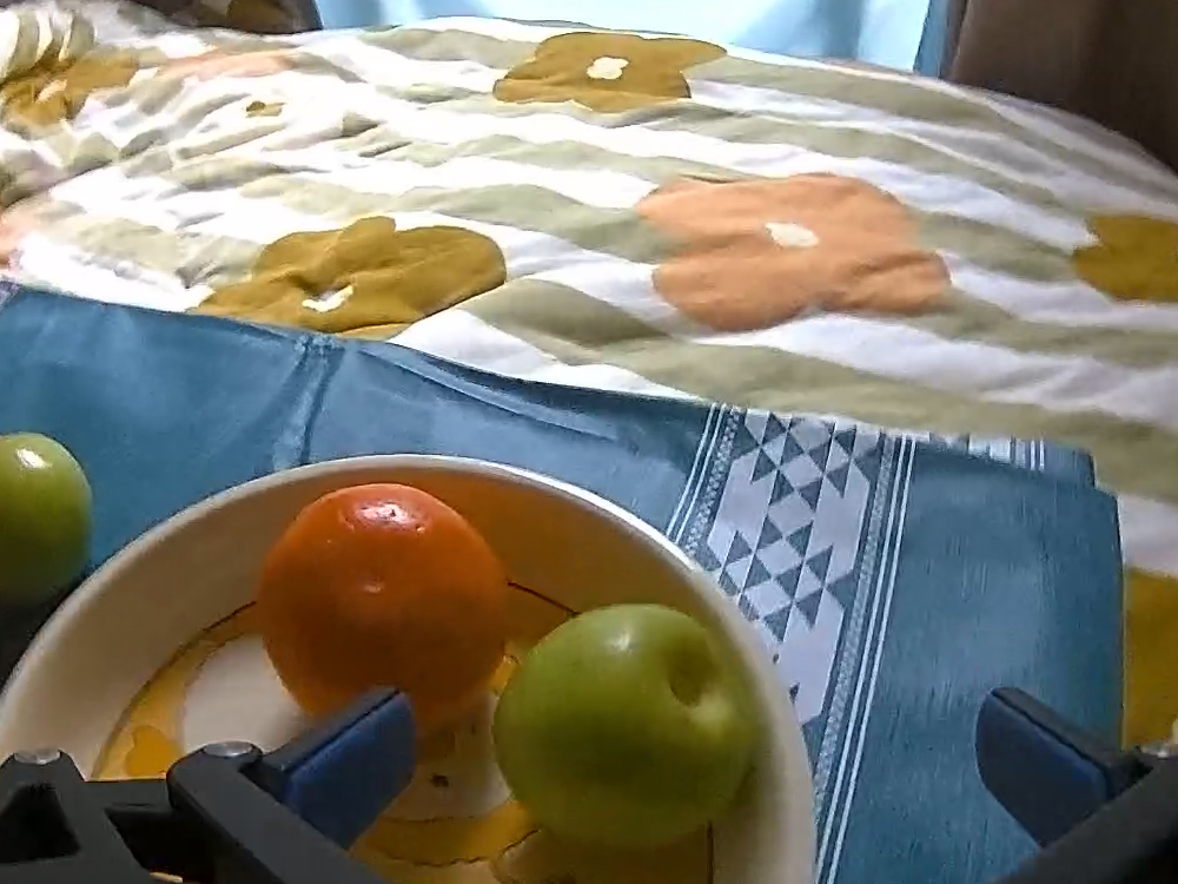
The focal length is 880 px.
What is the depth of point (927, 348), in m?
0.679
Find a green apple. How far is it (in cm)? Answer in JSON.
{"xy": [626, 743], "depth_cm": 16.8}
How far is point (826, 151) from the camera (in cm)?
90.4
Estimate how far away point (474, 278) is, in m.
0.716
